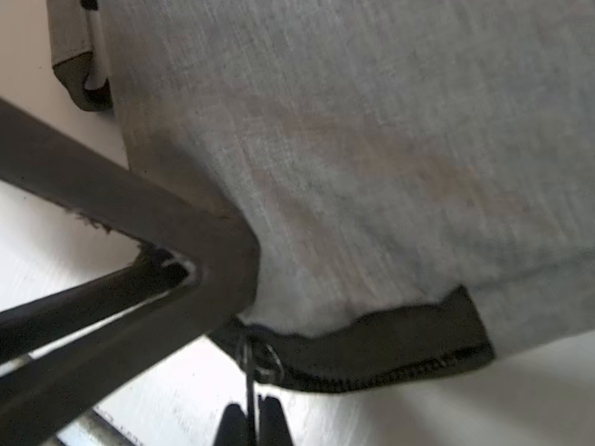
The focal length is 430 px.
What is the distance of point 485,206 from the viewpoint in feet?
0.320

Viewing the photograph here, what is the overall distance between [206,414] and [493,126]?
4.77 inches

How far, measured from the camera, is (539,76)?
9.3cm

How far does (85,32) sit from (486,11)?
0.479ft

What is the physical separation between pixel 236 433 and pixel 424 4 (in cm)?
9.5

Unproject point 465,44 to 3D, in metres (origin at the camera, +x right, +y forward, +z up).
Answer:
(0.036, 0.097, 0.037)

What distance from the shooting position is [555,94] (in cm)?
9.3

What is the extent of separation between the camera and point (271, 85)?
0.110 metres

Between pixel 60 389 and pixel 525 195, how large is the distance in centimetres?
9.7

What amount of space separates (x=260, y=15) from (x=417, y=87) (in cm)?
4.5

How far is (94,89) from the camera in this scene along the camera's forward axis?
0.533ft

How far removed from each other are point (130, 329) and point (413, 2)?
0.302 feet

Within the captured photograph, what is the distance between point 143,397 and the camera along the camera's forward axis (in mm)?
156

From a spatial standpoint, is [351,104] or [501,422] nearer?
[351,104]

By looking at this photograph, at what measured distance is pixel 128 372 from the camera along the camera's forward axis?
84 mm

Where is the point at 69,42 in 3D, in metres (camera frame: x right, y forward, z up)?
(-0.095, 0.161, 0.070)

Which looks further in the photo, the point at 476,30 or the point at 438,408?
the point at 438,408

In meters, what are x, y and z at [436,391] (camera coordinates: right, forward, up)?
(0.038, 0.134, -0.044)

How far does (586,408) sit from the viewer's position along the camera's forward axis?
0.125 metres

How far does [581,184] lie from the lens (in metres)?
0.093

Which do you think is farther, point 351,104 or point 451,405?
point 451,405
